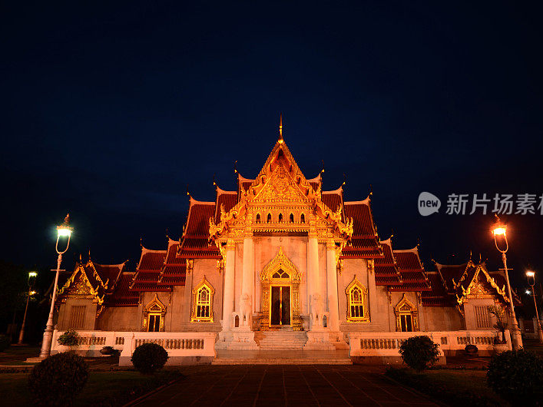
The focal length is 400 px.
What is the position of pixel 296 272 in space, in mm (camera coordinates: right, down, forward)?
(1581, 4265, 24403)

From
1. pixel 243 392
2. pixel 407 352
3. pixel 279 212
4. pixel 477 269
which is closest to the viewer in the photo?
pixel 243 392

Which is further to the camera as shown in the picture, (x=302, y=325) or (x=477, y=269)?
(x=477, y=269)

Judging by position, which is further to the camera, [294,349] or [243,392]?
[294,349]

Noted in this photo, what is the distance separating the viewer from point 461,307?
95.9ft

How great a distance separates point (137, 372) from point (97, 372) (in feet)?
5.04

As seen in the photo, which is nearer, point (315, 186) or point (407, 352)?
point (407, 352)

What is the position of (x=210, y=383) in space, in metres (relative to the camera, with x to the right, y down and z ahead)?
(-1.93, 5.69, 12.52)

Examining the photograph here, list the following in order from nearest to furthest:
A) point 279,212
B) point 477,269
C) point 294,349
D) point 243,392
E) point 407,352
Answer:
point 243,392
point 407,352
point 294,349
point 279,212
point 477,269

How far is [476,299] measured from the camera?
29155 mm

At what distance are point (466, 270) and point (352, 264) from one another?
360 inches

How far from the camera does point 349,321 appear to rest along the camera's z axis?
2707 cm

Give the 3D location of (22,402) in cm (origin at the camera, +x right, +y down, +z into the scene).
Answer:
(-571, 458, 921)

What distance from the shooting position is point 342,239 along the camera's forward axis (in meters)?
24.9

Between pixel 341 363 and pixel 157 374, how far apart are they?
8.67 meters

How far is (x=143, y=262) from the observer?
3156 cm

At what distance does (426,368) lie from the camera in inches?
577

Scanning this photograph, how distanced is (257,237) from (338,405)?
16.6 metres

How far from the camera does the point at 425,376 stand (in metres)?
12.2

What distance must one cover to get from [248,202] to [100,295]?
1411 centimetres

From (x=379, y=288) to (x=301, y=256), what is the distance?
28.2 ft

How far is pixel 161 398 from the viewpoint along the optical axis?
33.1ft

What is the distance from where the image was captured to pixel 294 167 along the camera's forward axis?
86.4 feet
